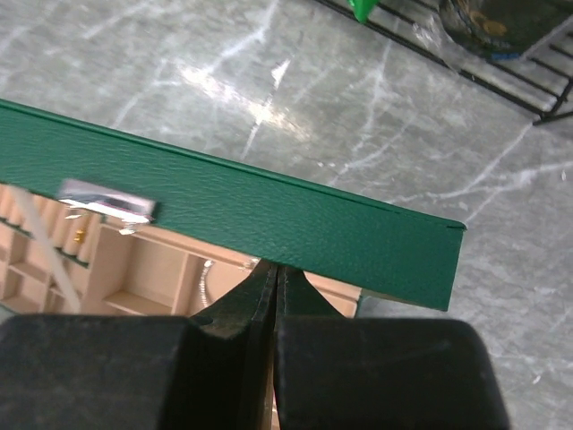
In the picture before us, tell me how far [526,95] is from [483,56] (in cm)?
5.3

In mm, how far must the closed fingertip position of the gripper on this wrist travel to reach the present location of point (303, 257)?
35

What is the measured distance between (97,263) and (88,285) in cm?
2.0

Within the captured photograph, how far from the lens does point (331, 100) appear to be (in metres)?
0.315

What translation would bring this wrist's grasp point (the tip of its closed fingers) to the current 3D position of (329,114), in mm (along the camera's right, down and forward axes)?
(37, -107, 168)

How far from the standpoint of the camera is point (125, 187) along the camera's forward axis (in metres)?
0.118

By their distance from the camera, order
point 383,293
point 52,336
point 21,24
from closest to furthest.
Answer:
1. point 52,336
2. point 383,293
3. point 21,24

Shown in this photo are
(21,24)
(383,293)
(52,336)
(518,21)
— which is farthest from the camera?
(21,24)

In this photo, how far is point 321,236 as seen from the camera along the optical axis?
0.379 ft

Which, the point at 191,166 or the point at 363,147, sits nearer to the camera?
the point at 191,166

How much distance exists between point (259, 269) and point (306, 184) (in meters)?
0.032

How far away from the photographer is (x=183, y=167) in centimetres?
11.9

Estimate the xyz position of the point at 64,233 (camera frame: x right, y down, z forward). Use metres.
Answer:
(-0.227, 0.020, 0.347)

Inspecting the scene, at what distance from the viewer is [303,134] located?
323 mm

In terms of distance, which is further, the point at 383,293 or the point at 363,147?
the point at 363,147

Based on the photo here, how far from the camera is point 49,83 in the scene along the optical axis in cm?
35.1

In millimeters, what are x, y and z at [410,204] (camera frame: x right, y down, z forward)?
(106, -8, 317)

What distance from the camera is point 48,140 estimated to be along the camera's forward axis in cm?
12.1

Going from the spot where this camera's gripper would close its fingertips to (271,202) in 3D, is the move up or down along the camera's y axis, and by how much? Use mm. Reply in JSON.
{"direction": "up", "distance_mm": 22}

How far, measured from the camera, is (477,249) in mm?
314

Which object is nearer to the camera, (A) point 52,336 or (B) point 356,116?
(A) point 52,336

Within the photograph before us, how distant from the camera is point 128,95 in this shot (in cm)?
34.1

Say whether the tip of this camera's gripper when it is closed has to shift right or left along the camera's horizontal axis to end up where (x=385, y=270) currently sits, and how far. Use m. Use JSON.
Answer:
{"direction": "right", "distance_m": 0.035}

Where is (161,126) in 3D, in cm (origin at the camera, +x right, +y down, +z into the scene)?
(-12.8, -8.4, 34.0)

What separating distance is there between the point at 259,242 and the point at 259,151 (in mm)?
225

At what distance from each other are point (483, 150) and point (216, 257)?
0.802 feet

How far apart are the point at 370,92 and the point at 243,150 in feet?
0.412
